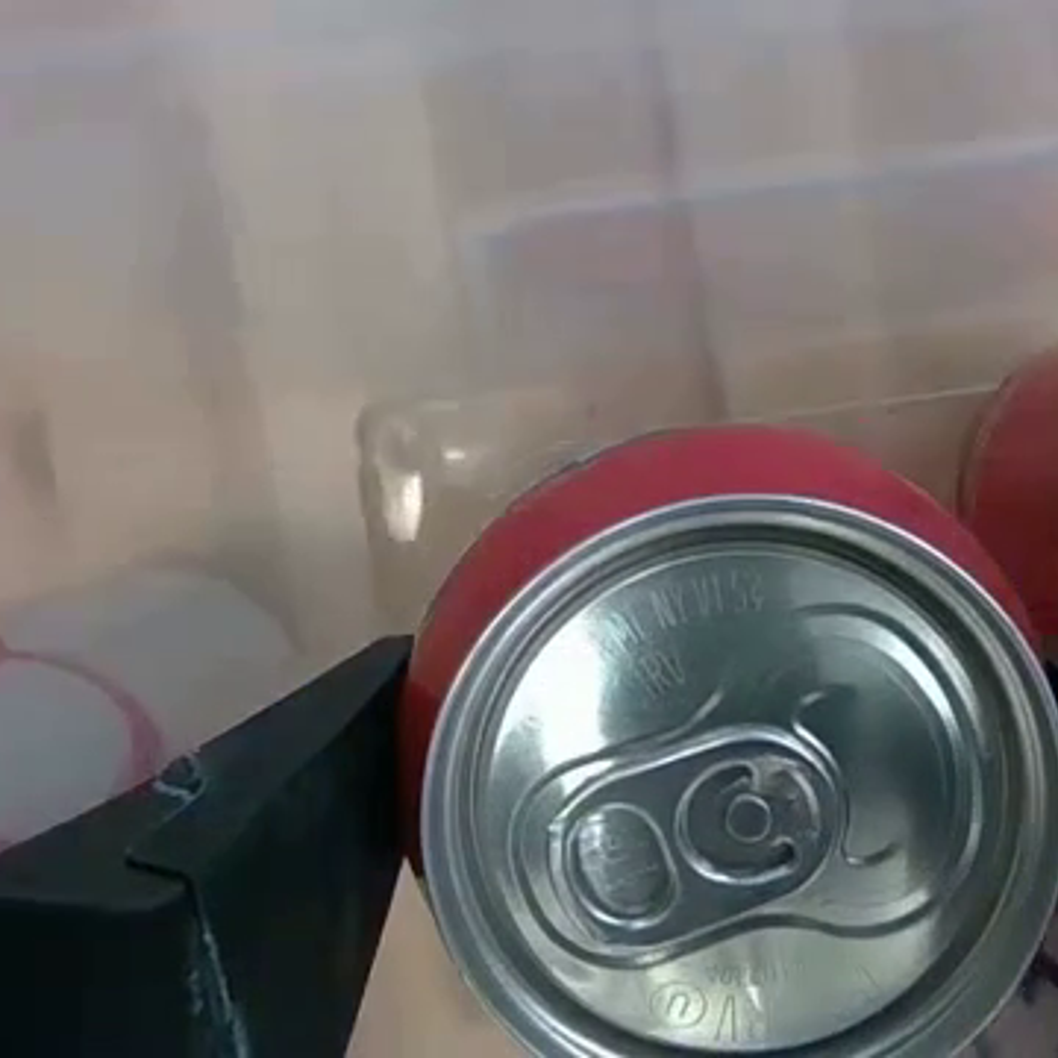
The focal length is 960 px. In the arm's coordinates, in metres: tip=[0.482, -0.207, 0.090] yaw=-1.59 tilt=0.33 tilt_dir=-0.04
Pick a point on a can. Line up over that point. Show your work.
Can: pixel (742, 794)
Where the gripper would land: (734, 689)
Offset right in the image: about -0.002 m
Offset up in the image: about -0.005 m
Image right, in the arm's axes = (cos(yaw), sin(yaw)) = (cos(-1.59), sin(-1.59)) = (-0.019, -1.000)
Image up, in the arm's axes = (-sin(yaw), cos(yaw)) = (1.000, -0.019)
Move = offset right * image right + offset up * image up = -0.002 * (-0.019, -1.000) + (-0.005) * (1.000, -0.019) = (-0.005, 0.002) m
Target = tip + move = (0.482, -0.207) + (-0.005, 0.002) = (0.477, -0.205) m
Length of the move = sqrt((-0.005)^2 + 0.002^2) = 0.005 m
Already lined up (within 0.02 m)? 0.005 < 0.02, so yes
